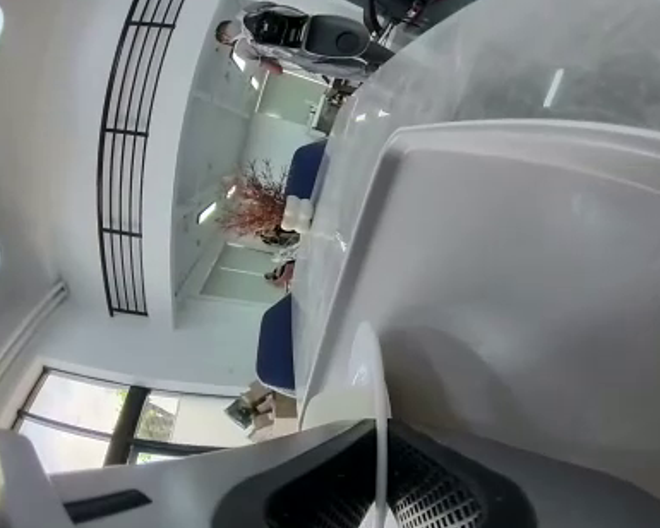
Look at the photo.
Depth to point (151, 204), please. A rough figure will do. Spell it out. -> three hundred fifty-six centimetres
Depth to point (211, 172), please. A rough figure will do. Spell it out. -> four hundred seventy-nine centimetres
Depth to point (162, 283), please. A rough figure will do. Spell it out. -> four hundred nine centimetres
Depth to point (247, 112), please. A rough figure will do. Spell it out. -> five hundred forty-four centimetres
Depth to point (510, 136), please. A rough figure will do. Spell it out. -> nine centimetres
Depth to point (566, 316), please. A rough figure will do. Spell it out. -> seven centimetres
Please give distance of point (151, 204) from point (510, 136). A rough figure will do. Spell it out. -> four hundred forty-seven centimetres
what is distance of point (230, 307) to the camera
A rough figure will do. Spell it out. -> five hundred seven centimetres
